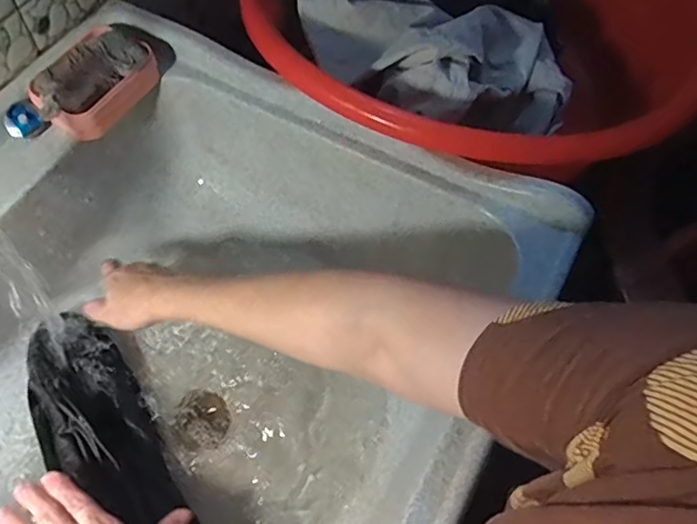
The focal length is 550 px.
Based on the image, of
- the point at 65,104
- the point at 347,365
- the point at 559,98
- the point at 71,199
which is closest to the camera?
the point at 347,365

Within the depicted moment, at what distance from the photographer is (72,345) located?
56.3 cm

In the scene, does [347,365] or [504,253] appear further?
[504,253]

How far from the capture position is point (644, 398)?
0.771 ft

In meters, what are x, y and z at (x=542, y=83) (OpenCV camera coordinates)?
(0.208, -0.194, 0.628)

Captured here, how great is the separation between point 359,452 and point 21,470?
35.4 centimetres

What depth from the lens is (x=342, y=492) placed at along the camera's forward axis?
55.9 cm

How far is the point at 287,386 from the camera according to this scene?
60.4cm

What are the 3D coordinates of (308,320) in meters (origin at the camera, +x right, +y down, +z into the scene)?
(-0.030, 0.043, 0.395)

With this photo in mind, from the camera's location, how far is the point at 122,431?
555 millimetres

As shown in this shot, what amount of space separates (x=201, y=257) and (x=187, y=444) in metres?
0.224

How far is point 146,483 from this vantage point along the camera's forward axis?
53.9 centimetres

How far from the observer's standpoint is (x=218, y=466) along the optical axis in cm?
56.5

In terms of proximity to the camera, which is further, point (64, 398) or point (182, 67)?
point (182, 67)

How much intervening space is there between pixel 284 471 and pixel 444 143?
1.203 ft

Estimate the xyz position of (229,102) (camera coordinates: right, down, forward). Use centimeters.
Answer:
(-13.2, -17.4, 59.3)

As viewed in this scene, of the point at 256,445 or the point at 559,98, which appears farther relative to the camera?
the point at 559,98

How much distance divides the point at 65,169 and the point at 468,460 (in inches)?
18.43

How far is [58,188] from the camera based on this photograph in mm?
543

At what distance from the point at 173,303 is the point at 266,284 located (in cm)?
10.5

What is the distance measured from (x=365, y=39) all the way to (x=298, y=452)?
462 millimetres

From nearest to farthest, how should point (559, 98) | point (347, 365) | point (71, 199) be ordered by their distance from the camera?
point (347, 365)
point (71, 199)
point (559, 98)

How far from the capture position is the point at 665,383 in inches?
9.13
